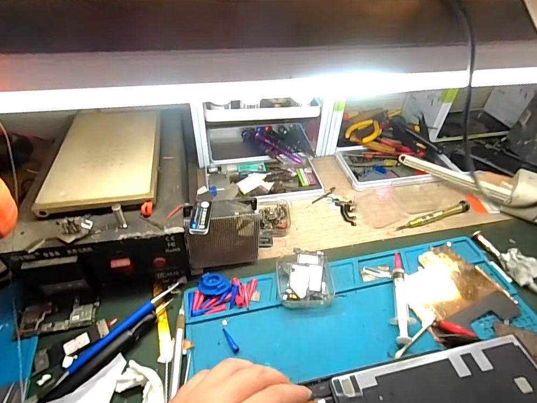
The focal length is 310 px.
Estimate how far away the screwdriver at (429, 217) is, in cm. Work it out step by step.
Edge pixels: (396, 228), (469, 204)
Physical size across the line of sight ≈ 11.2 cm
Size in the image = sqrt((469 - 396)^2 + (228 - 204)^2) = 77 px
Depth = focal length * physical size / size in the image = 310 * 11.2 / 77 = 45.1 cm
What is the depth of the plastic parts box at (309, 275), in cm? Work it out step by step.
Edge pixels: (300, 249), (300, 308)
Physical size across the line of sight ≈ 6.9 cm
Size in the image = 308 - 249 = 59 px
Depth = focal length * physical size / size in the image = 310 * 6.9 / 59 = 36.3 cm
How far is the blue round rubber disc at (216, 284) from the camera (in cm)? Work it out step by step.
Edge pixels: (197, 285), (231, 285)
Physical size across the line of sight ≈ 3.9 cm
Size in the image = 231 - 197 = 34 px
Depth = focal length * physical size / size in the image = 310 * 3.9 / 34 = 35.6 cm
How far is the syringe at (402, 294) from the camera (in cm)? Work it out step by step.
Edge pixels: (399, 253), (402, 345)
Physical size across the line of sight ≈ 10.5 cm
Size in the image = sqrt((402 - 399)^2 + (345 - 253)^2) = 92 px
Depth = focal length * physical size / size in the image = 310 * 10.5 / 92 = 35.4 cm
